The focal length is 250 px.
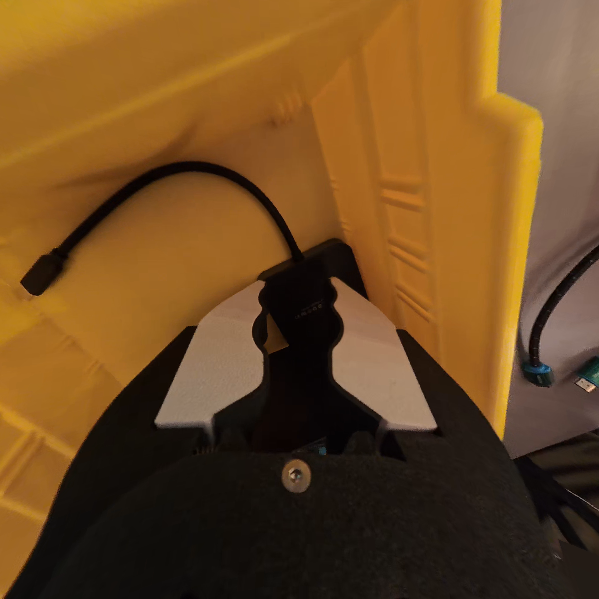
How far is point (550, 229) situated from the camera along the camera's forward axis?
0.180 metres

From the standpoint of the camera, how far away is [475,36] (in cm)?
4.7

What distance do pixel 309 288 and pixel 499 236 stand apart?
10.2 cm

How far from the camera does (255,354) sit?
0.268 feet

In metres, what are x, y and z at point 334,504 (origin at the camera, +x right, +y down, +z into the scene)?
(0.006, 0.037, 0.046)

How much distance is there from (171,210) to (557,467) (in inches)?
24.88

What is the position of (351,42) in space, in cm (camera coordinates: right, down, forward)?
(1.4, -6.7, 6.6)

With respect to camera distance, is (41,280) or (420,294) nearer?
(420,294)

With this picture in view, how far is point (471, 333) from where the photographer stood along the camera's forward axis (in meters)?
0.084

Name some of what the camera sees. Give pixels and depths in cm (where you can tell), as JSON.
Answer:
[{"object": "small stick-shaped connector", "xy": [585, 385], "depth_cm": 26.5}, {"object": "short black cable", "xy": [194, 168]}, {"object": "teal plug", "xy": [538, 372], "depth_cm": 24.3}, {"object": "yellow bin", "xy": [162, 97], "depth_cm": 5.6}, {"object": "flat black adapter box", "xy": [308, 311], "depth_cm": 16.0}, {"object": "loose black plug", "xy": [42, 275], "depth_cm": 13.1}]

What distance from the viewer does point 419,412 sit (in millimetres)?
65

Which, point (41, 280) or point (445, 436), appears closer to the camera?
point (445, 436)

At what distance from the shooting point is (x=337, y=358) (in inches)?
3.18

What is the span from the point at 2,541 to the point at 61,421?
5.0 centimetres

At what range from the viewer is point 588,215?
17.9cm

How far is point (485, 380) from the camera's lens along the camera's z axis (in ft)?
0.293

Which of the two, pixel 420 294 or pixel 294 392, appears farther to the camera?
pixel 294 392

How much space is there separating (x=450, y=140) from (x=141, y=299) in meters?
0.166
